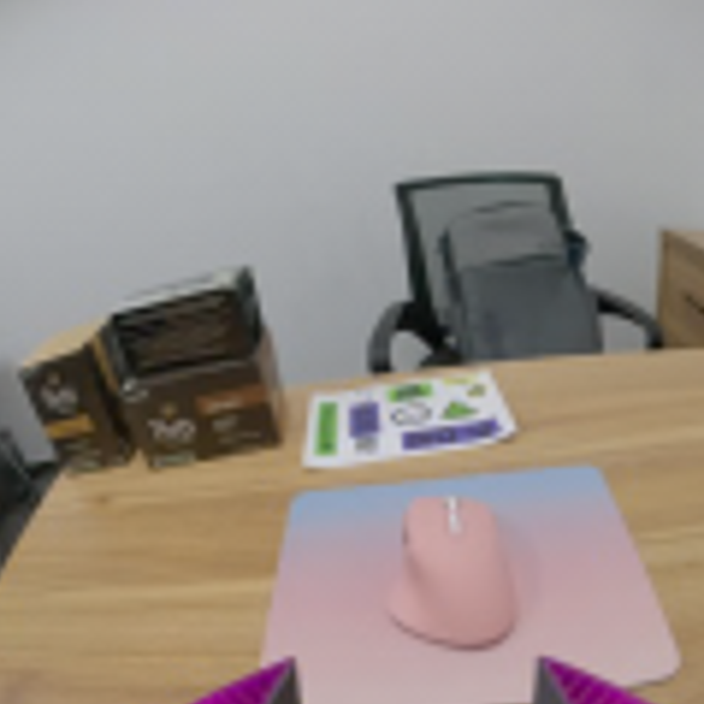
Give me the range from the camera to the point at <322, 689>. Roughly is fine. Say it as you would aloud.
Twenty-six centimetres.
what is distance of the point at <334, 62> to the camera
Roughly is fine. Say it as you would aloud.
One hundred forty-three centimetres.
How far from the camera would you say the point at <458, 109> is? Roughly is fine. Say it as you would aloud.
One hundred forty-seven centimetres.
